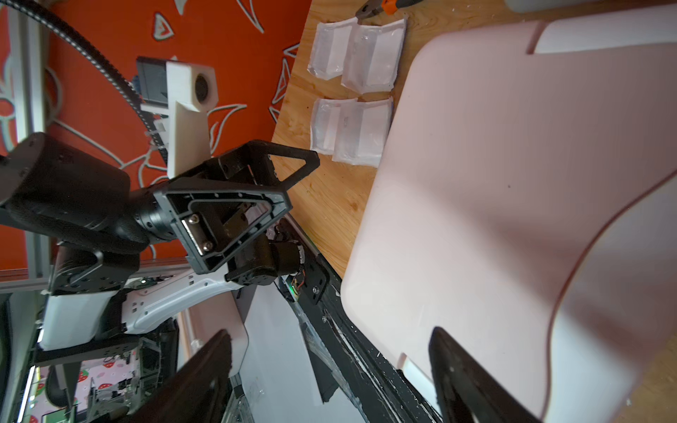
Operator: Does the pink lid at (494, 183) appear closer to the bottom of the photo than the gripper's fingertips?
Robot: No.
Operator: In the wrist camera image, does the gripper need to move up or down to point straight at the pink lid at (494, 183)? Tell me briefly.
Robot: Shift up, then it points at the pink lid at (494, 183).
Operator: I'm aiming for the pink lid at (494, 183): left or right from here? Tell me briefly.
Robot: From what I can see, right.
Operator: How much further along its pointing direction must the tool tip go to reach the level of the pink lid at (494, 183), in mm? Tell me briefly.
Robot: The pink lid at (494, 183) is 58 millimetres ahead.
